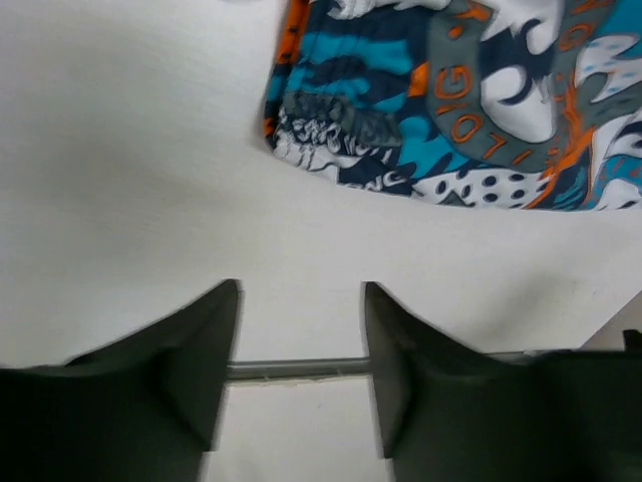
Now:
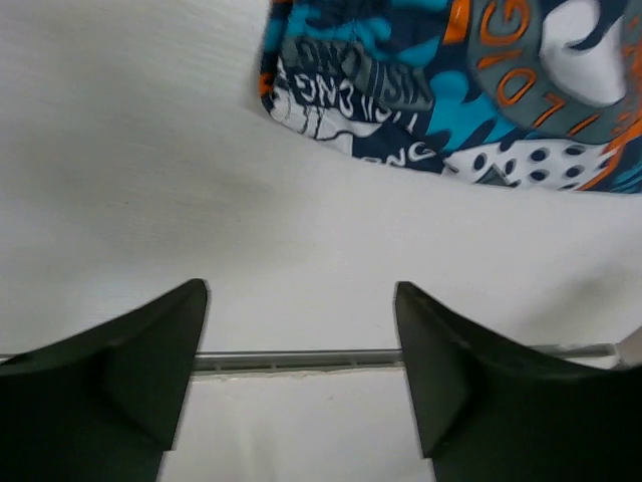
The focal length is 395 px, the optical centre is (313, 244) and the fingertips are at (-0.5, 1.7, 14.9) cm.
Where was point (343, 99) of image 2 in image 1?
[330, 138]
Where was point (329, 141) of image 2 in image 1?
[319, 171]
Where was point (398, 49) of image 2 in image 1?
[374, 101]
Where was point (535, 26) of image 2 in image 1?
[476, 85]
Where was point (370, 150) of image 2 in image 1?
[352, 177]
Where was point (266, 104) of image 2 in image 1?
[269, 144]
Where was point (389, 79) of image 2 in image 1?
[367, 123]
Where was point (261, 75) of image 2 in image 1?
[264, 120]
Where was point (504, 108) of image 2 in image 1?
[458, 145]
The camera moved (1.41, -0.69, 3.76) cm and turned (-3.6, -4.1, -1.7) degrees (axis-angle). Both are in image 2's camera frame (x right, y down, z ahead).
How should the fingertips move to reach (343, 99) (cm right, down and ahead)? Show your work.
Match in image 1: (330, 138)
Lens distortion: small
With the camera's turn undone = (330, 138) rotated by (3.6, 4.1, 1.7) degrees = (363, 111)
Parallax in x = 363 - 343 = 20 px
Pixels from centre = 363 - 313 = 50 px
Depth = (focal length * move right - pixels from centre * move ahead) / parallax = (395 * 1.41 - 50 * 3.76) / 20 = (556.95 - 188) / 20 = 368.95 / 20 = 18.4 cm
Right of the camera = (x - centre x) * depth / focal length = (343 - 313) * 18.4 / 395 = 1.4 cm
Down from the camera = (y - centre y) * depth / focal length = (99 - 244) * 18.4 / 395 = -6.8 cm
From the fingertips = (right, down, depth) - fingertips = (1.4, -6.8, 18.4) - (-0.5, 1.7, 14.9) = (1.9, -8.5, 3.5) cm
Between the fingers? no
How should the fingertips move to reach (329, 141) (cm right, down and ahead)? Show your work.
Match in image 1: (319, 171)
Lens distortion: small
With the camera's turn undone = (319, 171) rotated by (3.6, 4.1, 1.7) degrees = (350, 145)
Parallax in x = 350 - 329 = 21 px
Pixels from centre = 350 - 313 = 37 px
Depth = (focal length * move right - pixels from centre * move ahead) / parallax = (395 * 1.41 - 37 * 3.76) / 21 = (556.95 - 139.12) / 21 = 417.83 / 21 = 19.9 cm
Right of the camera = (x - centre x) * depth / focal length = (329 - 313) * 19.9 / 395 = 0.8 cm
Down from the camera = (y - centre y) * depth / focal length = (141 - 244) * 19.9 / 395 = -5.2 cm
From the fingertips = (right, down, depth) - fingertips = (0.8, -5.2, 19.9) - (-0.5, 1.7, 14.9) = (1.3, -6.9, 5.0) cm
Between the fingers? no
